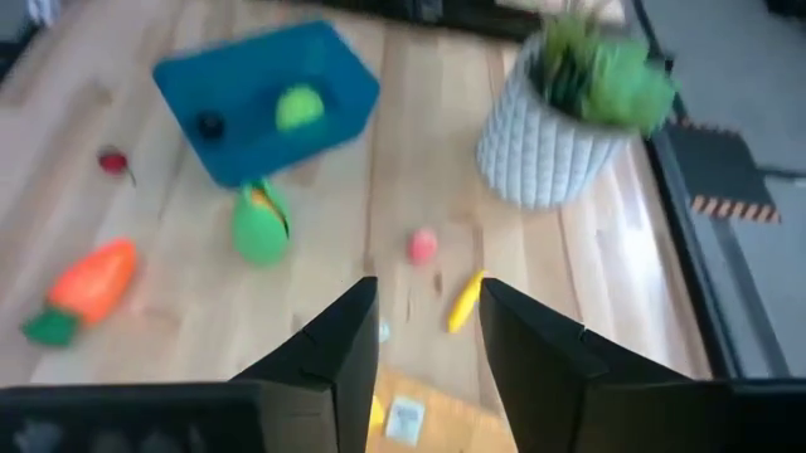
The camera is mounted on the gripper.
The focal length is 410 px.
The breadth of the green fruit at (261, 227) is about 4.2 centimetres.
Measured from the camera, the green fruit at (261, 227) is 31.0 centimetres away.
